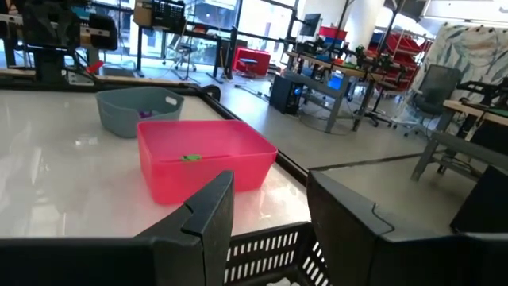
Tell the distance of the fingers tips to the pink bin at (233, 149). Use inches. Answer: About 14.4 inches
